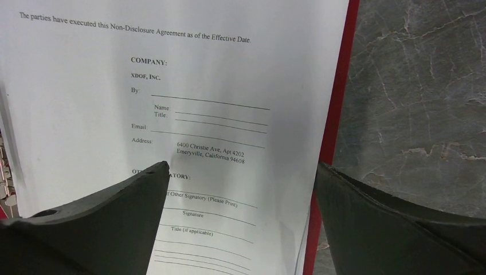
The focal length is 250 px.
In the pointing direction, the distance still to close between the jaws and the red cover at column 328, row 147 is 0.9 cm.
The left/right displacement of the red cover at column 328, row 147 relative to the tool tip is 5.3 cm to the right.
